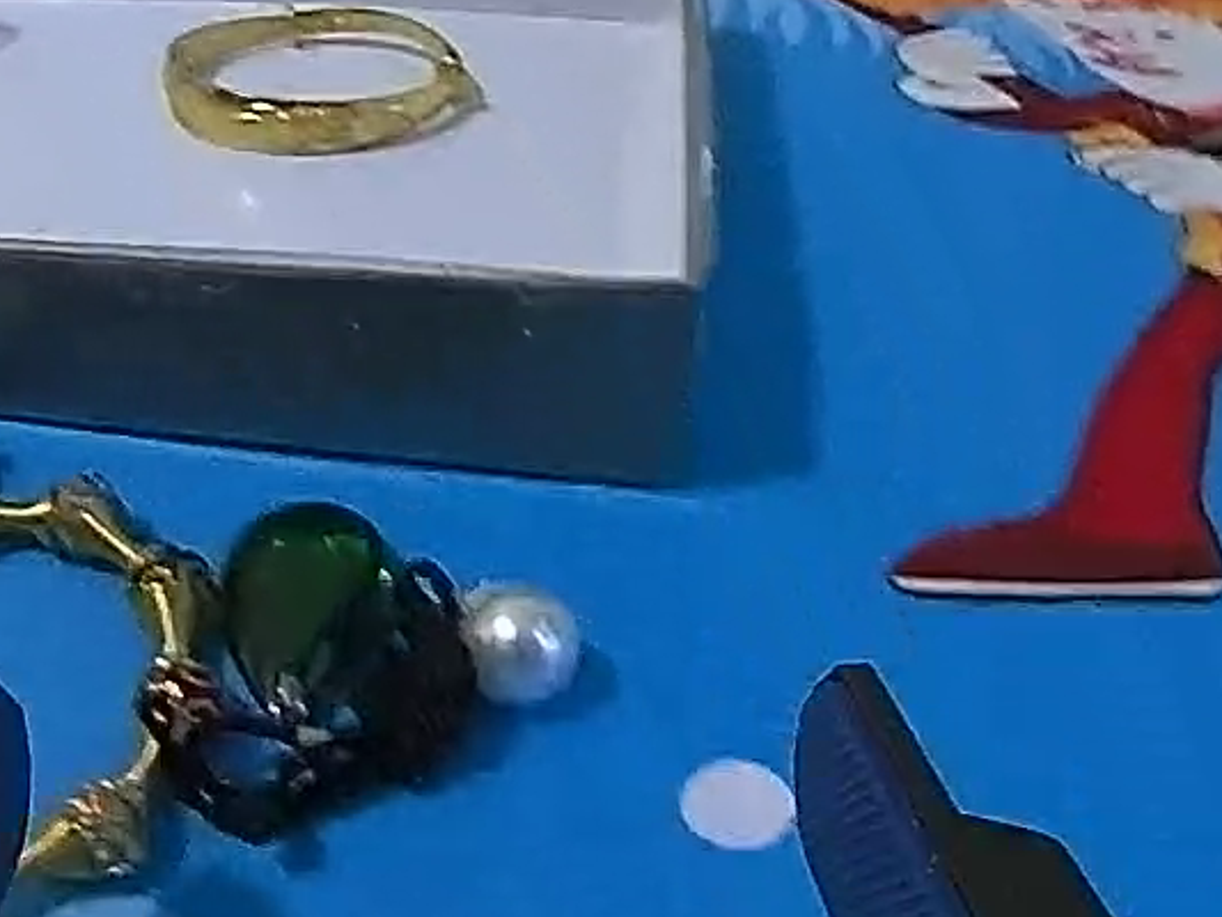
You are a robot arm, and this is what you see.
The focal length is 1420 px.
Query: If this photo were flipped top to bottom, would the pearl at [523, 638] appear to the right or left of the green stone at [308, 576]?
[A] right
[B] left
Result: A
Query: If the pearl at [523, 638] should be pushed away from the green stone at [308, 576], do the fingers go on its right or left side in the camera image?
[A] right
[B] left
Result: B
